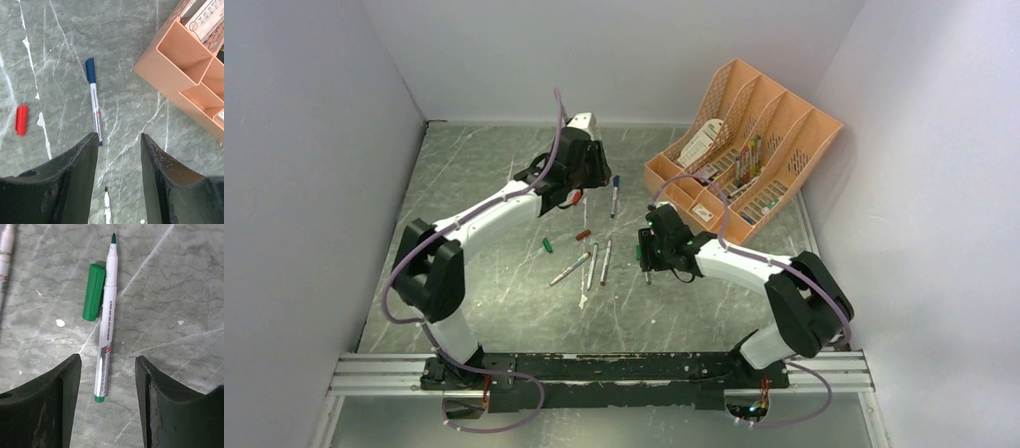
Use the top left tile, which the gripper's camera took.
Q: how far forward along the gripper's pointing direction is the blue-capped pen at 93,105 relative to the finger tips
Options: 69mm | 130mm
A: 130mm
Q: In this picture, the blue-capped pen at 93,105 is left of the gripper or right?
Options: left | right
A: left
